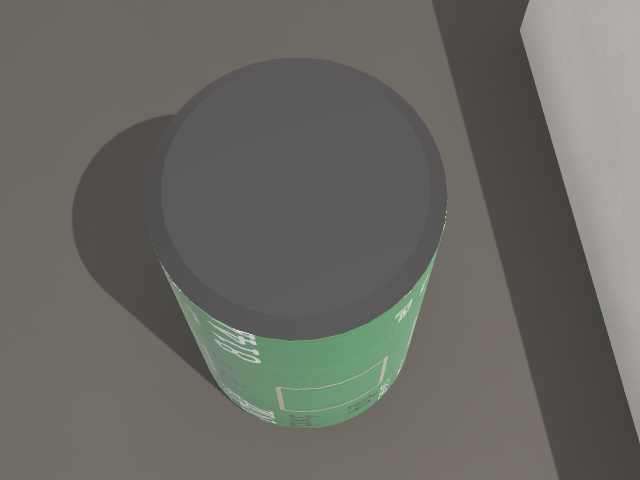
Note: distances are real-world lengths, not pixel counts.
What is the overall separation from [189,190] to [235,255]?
1.8 centimetres

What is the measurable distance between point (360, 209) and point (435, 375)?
0.125 m

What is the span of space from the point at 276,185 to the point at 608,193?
0.128 metres

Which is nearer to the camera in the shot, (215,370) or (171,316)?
(215,370)

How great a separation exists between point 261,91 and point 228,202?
0.089 ft

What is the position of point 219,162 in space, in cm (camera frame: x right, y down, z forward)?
(-2.2, -1.7, 24.5)

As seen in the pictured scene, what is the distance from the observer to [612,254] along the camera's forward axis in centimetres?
33.8

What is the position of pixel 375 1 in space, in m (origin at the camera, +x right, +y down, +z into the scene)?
(0.019, -0.084, 0.396)

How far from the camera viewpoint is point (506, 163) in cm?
37.7

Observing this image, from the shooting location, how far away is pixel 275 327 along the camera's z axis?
0.773ft

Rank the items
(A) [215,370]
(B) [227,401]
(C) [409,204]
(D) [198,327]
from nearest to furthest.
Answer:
(C) [409,204] < (D) [198,327] < (A) [215,370] < (B) [227,401]

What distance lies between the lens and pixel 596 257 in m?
0.354

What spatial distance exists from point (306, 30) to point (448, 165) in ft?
0.228

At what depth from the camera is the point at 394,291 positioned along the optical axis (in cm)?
23.8

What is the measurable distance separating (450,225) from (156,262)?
96 mm

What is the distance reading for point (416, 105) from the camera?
0.384 m

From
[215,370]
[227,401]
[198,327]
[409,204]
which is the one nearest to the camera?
[409,204]

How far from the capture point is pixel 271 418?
0.335 meters

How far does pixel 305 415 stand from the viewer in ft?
1.057

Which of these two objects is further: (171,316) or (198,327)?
(171,316)

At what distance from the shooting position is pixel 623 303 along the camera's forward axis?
33.6 centimetres

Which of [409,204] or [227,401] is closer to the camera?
[409,204]

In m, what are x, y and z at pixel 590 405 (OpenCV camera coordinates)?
(0.084, 0.051, 0.350)
